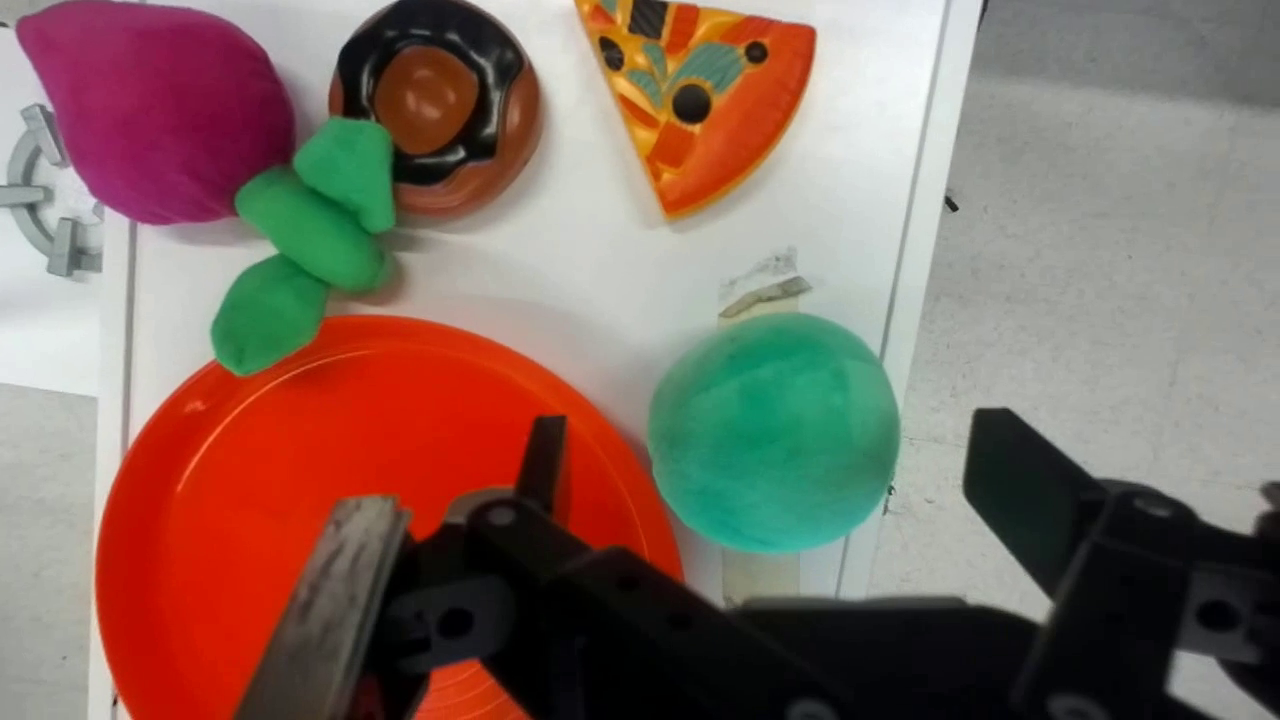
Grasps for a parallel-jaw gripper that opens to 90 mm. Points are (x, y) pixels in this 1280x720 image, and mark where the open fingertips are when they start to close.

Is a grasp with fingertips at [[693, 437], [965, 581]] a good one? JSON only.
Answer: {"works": false, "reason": "finger_hits_object"}

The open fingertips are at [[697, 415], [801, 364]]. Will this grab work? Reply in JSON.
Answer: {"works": false, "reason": "too_narrow"}

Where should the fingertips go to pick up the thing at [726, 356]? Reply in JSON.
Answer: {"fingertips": [[629, 502], [907, 341]]}

